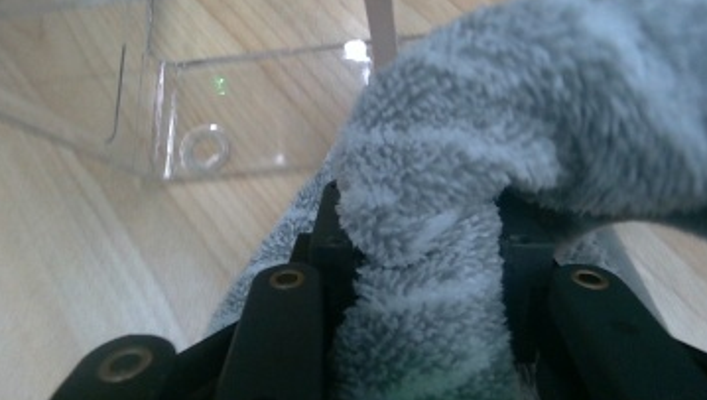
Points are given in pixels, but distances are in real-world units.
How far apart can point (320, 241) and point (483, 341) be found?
3.3cm

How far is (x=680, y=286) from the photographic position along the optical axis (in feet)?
0.368

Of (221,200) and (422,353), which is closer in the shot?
(422,353)

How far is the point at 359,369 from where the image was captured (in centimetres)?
7.4

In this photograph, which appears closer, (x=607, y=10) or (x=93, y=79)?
(x=607, y=10)

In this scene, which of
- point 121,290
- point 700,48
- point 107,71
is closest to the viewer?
point 700,48

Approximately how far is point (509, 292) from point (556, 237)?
18mm

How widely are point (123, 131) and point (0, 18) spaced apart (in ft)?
0.251

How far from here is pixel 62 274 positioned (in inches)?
5.47

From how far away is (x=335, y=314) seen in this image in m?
0.079

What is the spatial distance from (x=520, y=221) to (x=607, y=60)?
3.2 centimetres

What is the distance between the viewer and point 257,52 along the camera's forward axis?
14.8cm

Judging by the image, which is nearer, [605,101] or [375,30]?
[605,101]

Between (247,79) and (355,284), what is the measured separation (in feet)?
0.314

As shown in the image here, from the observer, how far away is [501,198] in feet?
0.282

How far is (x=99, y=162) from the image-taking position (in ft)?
0.481

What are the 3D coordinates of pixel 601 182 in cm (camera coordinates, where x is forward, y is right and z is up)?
(7.4, 4.4, 0.3)

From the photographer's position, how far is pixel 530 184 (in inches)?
3.01

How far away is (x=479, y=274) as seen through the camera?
0.073 meters

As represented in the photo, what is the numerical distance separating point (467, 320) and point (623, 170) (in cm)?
3.8

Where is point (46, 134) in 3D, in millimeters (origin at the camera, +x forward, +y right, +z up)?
(152, -107, 23)

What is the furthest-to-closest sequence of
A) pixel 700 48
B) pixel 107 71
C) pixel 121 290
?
pixel 107 71, pixel 121 290, pixel 700 48

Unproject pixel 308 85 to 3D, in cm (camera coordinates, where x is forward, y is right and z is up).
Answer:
(14.2, -1.5, 3.8)
